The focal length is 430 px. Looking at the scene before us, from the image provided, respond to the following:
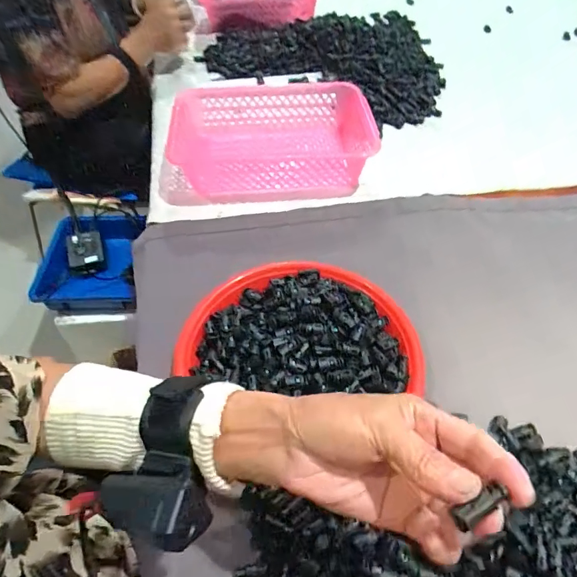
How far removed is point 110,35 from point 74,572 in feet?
3.29

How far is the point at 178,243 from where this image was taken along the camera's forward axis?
2.022ft

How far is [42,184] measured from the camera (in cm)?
109.0

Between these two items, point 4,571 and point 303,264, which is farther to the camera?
point 303,264

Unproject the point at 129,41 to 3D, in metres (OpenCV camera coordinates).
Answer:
(-0.377, -0.585, 1.022)

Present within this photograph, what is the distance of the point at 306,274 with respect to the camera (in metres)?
0.53

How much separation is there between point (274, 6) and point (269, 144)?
1.521ft

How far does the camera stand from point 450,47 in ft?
3.65

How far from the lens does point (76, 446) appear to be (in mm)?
296

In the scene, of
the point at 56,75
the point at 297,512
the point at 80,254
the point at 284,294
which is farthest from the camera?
the point at 80,254

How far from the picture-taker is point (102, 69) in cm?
85.7

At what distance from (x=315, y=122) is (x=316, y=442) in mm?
675

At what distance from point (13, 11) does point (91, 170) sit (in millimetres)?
424

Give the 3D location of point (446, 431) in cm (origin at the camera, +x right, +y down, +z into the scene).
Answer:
(8.5, 7.7, 23.1)

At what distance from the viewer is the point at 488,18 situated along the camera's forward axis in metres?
1.12

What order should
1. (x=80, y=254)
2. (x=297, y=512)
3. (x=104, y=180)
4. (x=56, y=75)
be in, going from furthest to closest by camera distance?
1. (x=104, y=180)
2. (x=80, y=254)
3. (x=56, y=75)
4. (x=297, y=512)

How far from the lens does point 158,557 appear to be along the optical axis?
1.190ft

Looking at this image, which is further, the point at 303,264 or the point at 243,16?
the point at 243,16

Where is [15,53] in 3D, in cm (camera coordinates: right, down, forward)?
(-52.3, -45.1, 82.7)

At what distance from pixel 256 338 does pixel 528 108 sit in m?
0.92

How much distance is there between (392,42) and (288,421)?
964mm

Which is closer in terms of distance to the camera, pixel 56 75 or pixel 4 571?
pixel 4 571

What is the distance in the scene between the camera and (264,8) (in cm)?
103.3
